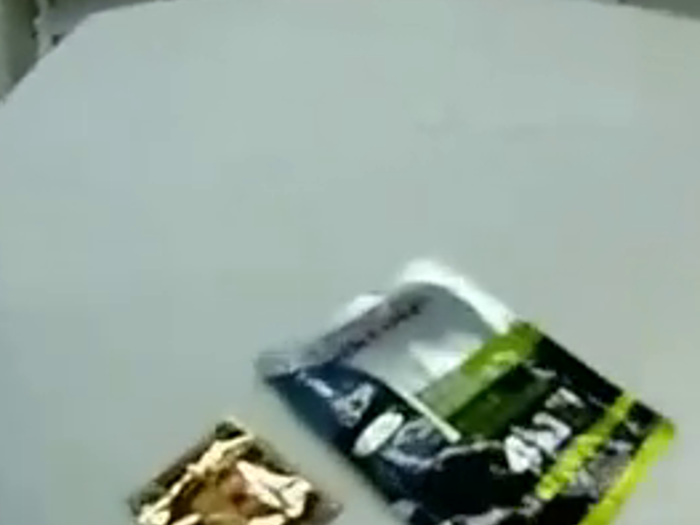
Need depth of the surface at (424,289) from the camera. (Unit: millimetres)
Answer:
296mm from the camera.
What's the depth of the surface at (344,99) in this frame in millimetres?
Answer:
Its depth is about 497mm.
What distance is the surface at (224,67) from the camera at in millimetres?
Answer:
Approximately 573mm.
